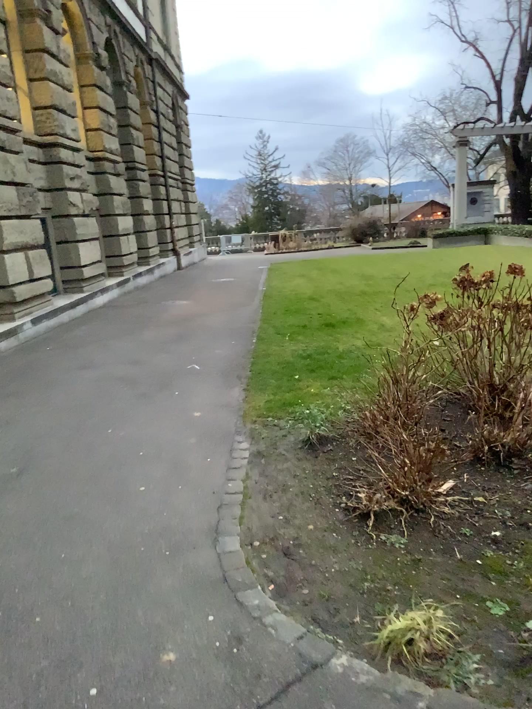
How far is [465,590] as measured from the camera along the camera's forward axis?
2381mm

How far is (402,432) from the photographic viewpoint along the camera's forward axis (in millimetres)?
3328

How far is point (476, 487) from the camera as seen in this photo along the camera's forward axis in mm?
3168

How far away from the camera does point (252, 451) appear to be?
405 centimetres

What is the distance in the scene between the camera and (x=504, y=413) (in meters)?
3.70

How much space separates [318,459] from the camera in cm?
378

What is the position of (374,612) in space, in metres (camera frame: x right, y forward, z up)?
(0.43, 2.31, -1.04)

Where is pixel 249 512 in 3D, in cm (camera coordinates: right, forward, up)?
(-8, 320, -90)

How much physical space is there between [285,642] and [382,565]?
0.62 m

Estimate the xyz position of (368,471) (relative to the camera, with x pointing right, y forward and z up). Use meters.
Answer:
(0.59, 3.38, -0.71)

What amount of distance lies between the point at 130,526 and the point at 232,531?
1.83 ft

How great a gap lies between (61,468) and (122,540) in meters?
1.15

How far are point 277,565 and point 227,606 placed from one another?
13.9 inches

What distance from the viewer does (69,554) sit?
2891mm

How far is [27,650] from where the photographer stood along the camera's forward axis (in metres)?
2.22

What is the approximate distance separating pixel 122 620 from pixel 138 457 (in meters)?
1.74

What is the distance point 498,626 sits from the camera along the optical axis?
7.11 feet
